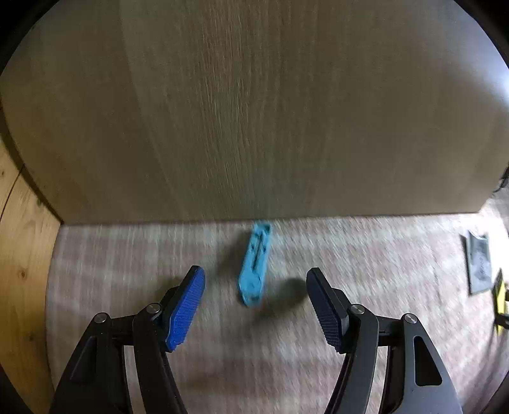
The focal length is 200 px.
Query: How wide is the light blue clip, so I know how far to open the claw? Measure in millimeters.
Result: 17
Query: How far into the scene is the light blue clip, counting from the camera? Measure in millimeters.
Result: 130
